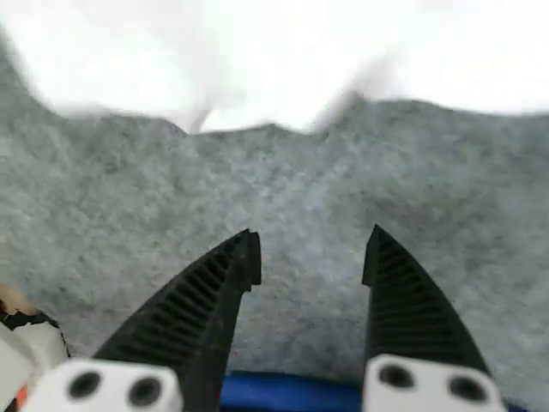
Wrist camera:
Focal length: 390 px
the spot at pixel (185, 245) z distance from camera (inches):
6.5
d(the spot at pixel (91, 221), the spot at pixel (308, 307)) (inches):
4.0
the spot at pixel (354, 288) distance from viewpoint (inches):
6.3
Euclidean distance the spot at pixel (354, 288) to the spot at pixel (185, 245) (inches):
2.9
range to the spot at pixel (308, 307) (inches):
6.8
